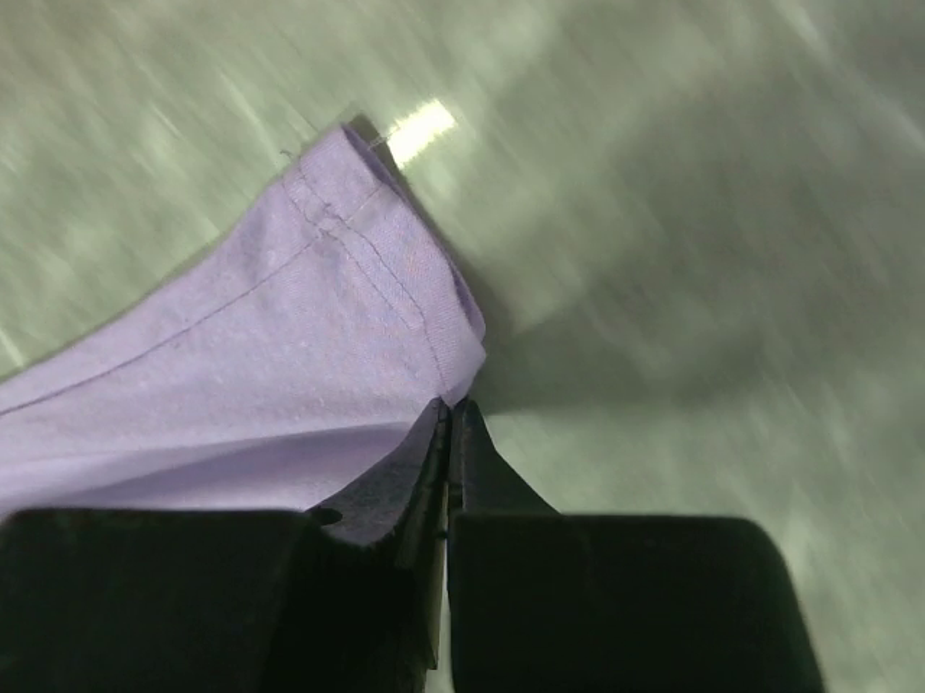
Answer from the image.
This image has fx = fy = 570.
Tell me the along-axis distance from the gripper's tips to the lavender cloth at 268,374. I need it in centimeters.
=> 1.4
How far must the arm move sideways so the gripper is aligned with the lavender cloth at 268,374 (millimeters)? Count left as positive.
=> 53
